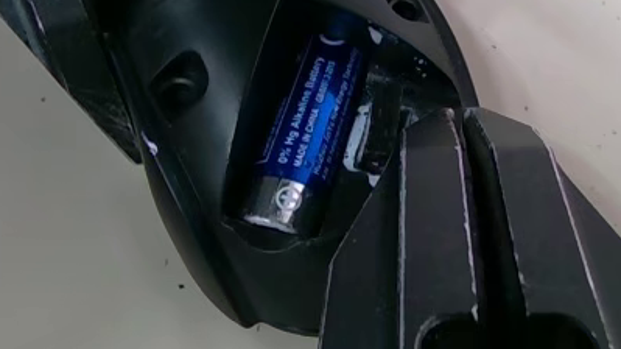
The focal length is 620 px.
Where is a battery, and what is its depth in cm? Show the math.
Location: (301, 158)
Edge pixels: (273, 227), (347, 39)
Apparent span = √((347 − 273)² + (227 − 39)²) = 202 px
Physical span ≈ 3.5 cm
Depth = focal length × physical span / apparent span = 620 × 3.5 / 202 = 10.7 cm
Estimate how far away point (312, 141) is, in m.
0.10
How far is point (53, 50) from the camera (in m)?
0.10
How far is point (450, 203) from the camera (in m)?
0.07
